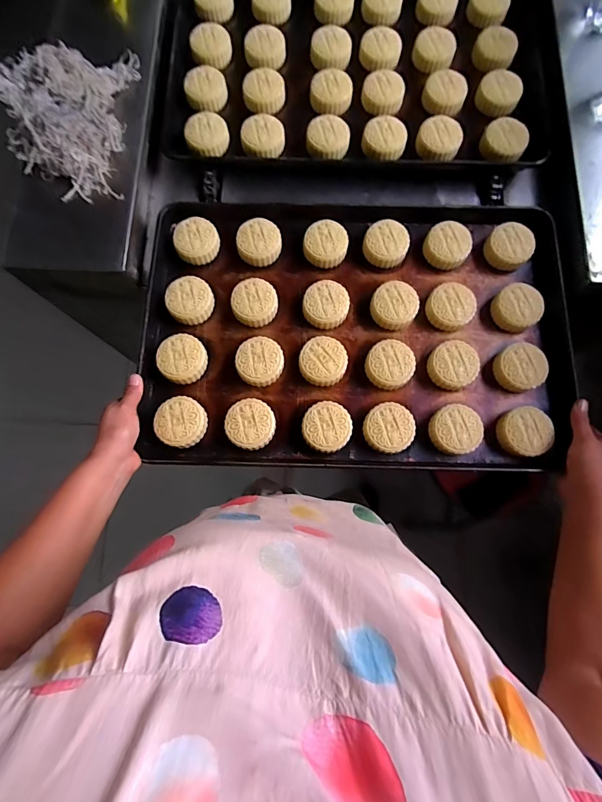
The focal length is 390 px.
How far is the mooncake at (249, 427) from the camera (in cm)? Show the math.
Edge pixels: (249, 398), (249, 451)
Physical size ≈ 7.1 cm
Size in the image = 451 − 398 = 53 px
Distance from the camera = focal length × physical size / size in the image = 390 × 7.1 / 53 = 52.2 cm
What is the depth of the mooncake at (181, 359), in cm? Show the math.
Edge pixels: (155, 359), (208, 359)
Physical size ≈ 7.4 cm
Size in the image = 208 − 155 = 53 px
Distance from the camera = focal length × physical size / size in the image = 390 × 7.4 / 53 = 54.5 cm
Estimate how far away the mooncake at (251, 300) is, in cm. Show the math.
Edge pixels: (255, 277), (255, 328)
Physical size ≈ 7.4 cm
Size in the image = 328 − 277 = 51 px
Distance from the camera = focal length × physical size / size in the image = 390 × 7.4 / 51 = 56.6 cm
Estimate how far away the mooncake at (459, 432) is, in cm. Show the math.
Edge pixels: (427, 429), (484, 429)
Physical size ≈ 7.5 cm
Size in the image = 484 − 427 = 57 px
Distance from the camera = focal length × physical size / size in the image = 390 × 7.5 / 57 = 51.3 cm
